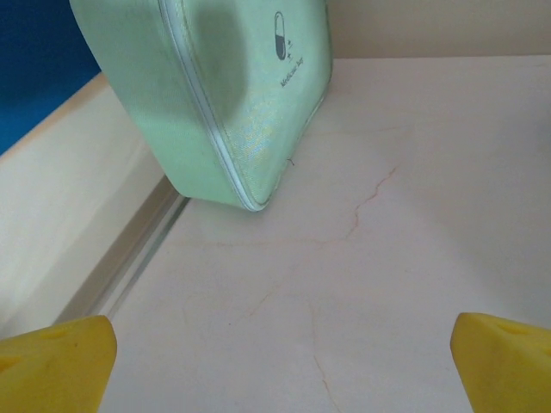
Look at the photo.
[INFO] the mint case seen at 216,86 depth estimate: 0.232m
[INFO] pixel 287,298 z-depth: 0.275m
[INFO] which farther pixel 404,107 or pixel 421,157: pixel 404,107
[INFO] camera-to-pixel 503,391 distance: 0.074m
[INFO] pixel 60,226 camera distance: 0.324m
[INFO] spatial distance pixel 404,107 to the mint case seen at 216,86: 0.259m
